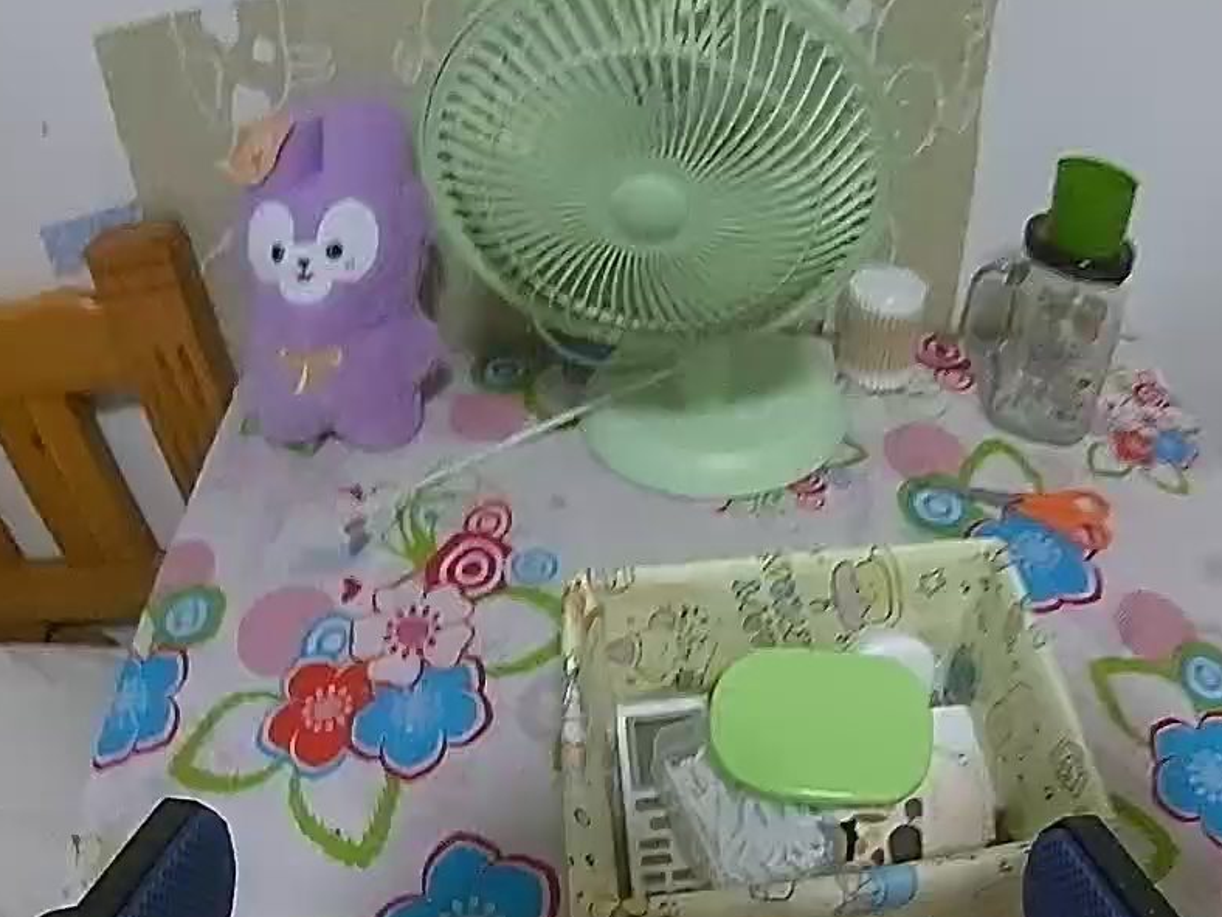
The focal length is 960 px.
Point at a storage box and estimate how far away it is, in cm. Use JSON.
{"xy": [650, 630], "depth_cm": 41.9}
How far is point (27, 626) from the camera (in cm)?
84.5
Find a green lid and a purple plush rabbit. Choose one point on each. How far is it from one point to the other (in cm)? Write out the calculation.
Green lid: pixel (830, 728), depth ≈ 37.4 cm
Purple plush rabbit: pixel (340, 357), depth ≈ 57.5 cm
Offset across the image ≈ 32.3 cm
Depth offset = 57.5 - 37.4 = 20.1 cm
Total distance = √(offset across the image² + depth offset²) = √(32.3² + 20.1²) = 38.0 cm
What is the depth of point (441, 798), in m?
0.437
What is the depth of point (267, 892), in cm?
40.0
